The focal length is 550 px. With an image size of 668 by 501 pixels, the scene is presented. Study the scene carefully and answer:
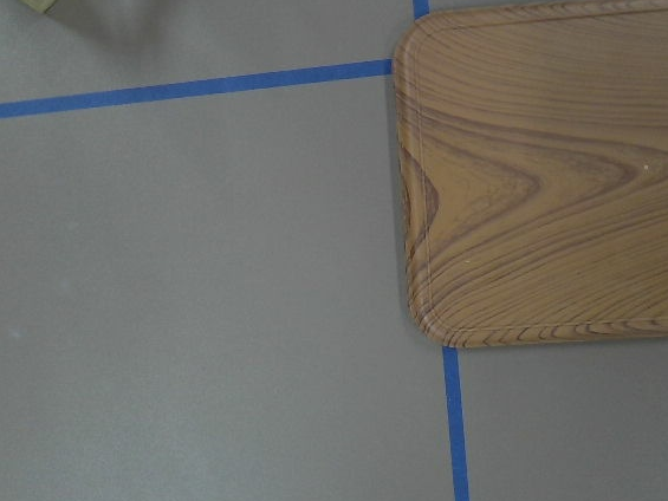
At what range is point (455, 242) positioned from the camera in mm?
358

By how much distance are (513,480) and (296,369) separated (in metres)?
0.17

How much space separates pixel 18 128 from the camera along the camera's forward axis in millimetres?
390

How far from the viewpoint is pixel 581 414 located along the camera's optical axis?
36.5 centimetres

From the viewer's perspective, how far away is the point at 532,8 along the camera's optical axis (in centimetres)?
34.9

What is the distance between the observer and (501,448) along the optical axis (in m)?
0.37

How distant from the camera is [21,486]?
1.310 feet

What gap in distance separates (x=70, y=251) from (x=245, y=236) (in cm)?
12.6

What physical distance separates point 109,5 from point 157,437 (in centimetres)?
30.3

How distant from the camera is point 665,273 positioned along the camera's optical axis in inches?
13.71

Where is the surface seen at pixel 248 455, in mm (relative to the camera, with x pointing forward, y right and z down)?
(384, -60, 145)

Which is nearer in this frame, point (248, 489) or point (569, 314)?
point (569, 314)

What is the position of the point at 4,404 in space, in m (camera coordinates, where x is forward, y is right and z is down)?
(0.399, -0.240, 0.112)

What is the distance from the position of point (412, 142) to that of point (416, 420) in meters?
0.19

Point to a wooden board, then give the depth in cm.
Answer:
(551,166), 35.1 cm

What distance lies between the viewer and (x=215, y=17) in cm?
37.7

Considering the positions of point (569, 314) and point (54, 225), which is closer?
point (569, 314)
